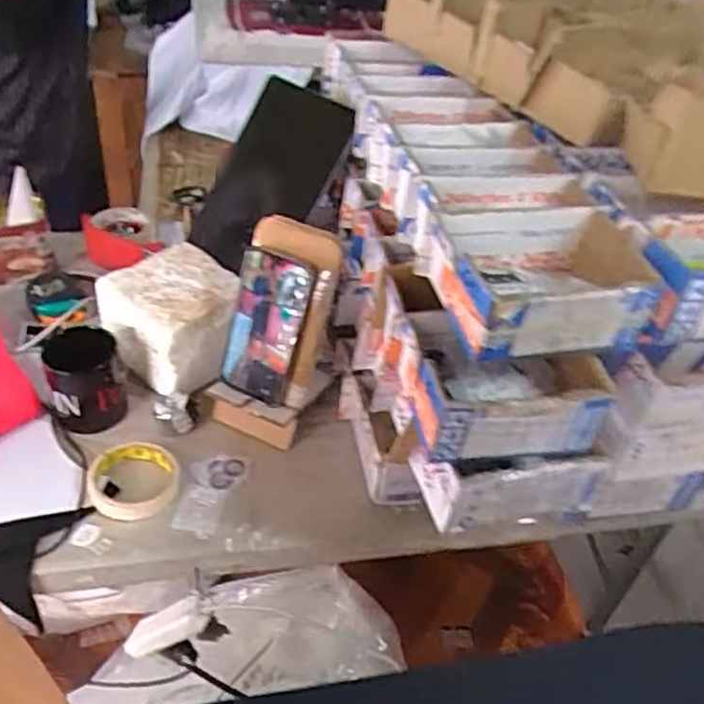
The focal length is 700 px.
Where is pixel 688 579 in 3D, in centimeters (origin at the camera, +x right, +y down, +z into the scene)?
(52.1, 35.2, 108.9)

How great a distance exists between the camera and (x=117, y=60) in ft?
7.24

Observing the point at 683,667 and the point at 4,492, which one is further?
the point at 4,492

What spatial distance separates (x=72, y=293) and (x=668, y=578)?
0.99 meters

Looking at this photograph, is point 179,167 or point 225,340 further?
point 179,167

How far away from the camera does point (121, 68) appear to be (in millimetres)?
2228

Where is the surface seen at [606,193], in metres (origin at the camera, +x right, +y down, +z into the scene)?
(0.251, -0.156, 0.687)

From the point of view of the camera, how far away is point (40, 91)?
133.6 centimetres

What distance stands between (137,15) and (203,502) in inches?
80.71

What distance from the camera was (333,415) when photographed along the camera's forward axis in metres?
0.88

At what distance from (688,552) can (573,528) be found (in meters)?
0.41

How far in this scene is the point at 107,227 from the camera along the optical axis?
105.8 cm

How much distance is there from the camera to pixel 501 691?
47.1 cm

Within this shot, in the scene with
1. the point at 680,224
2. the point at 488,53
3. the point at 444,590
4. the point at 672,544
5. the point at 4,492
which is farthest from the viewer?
the point at 444,590

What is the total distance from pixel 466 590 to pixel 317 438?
934 mm

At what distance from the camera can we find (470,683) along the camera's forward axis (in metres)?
0.48

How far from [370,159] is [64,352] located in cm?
40.3

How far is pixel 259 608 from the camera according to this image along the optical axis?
1106 millimetres

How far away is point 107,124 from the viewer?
2283 mm

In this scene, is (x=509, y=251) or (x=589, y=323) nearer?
(x=589, y=323)

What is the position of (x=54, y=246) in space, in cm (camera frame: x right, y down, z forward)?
(-46.1, -16.3, 107.2)

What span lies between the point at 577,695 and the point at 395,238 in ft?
1.42

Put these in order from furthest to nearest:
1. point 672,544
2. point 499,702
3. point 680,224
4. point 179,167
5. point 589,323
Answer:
point 179,167 > point 672,544 > point 680,224 > point 589,323 > point 499,702
